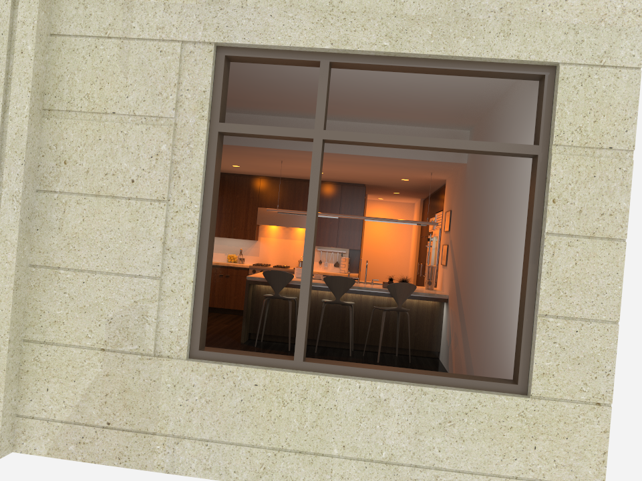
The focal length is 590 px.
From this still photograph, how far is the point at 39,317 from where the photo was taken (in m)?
4.21

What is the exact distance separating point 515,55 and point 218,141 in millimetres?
2083

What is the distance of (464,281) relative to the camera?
671 cm

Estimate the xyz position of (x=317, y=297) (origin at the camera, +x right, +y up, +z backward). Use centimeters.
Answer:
(-5, -80, -826)

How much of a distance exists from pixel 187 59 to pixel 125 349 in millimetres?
2065

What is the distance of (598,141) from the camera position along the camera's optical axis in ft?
12.6

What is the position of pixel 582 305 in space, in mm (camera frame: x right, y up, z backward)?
(1696, -420, -3831)

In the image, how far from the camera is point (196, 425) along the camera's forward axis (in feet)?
13.3

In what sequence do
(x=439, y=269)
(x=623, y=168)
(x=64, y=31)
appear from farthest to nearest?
1. (x=439, y=269)
2. (x=64, y=31)
3. (x=623, y=168)

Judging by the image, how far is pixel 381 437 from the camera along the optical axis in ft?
12.9

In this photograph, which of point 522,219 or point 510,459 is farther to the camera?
point 522,219

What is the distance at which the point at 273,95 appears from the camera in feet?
20.8

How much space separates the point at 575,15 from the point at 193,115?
2625mm

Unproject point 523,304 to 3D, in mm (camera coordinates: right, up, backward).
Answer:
(1361, -431, -3979)

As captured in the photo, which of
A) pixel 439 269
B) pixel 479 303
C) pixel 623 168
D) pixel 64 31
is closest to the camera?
pixel 623 168

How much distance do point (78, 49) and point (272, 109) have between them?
312 centimetres

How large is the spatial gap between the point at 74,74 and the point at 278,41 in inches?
58.1

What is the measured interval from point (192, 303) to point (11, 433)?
1.59m

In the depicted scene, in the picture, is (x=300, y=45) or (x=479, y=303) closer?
(x=300, y=45)

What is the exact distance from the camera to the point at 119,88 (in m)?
4.15

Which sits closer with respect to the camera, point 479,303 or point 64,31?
point 64,31

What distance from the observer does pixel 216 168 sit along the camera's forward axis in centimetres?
419

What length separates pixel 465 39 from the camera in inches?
154
